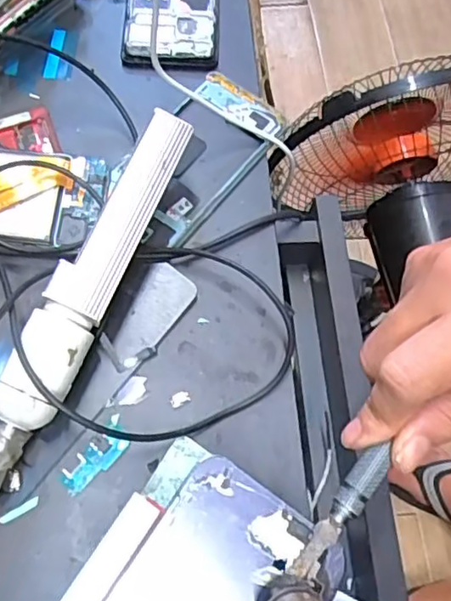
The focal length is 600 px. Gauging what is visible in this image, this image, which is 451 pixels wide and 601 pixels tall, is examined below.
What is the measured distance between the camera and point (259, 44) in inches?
41.76

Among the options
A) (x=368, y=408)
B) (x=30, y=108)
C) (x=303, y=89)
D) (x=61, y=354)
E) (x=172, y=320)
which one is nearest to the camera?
(x=368, y=408)

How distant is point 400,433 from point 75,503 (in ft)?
0.592

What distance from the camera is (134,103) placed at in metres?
0.429

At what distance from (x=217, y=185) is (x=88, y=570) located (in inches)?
9.67

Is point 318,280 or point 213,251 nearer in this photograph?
point 213,251

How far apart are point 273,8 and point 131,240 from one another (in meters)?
1.349

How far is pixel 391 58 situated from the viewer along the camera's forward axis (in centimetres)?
143.8

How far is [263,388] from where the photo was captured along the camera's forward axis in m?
0.367

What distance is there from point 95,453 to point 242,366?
99mm

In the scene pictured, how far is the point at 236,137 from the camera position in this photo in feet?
1.386

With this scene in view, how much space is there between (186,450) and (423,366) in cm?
15.2

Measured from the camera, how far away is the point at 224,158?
16.46 inches

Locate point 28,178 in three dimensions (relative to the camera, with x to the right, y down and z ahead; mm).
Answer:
(-132, -81, 388)

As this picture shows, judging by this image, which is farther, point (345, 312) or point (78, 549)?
point (345, 312)

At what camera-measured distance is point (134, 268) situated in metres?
0.376

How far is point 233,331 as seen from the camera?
37.8 cm

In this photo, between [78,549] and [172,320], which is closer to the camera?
[78,549]

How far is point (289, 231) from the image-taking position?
42.7 centimetres

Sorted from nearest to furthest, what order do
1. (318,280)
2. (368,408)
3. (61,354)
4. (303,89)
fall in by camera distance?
(368,408), (61,354), (318,280), (303,89)

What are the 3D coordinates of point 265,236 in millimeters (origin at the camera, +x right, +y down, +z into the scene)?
(26, -43, 401)

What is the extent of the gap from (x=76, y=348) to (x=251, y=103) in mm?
222

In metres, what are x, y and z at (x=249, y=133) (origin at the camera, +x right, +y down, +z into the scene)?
(0.017, -0.120, 0.421)
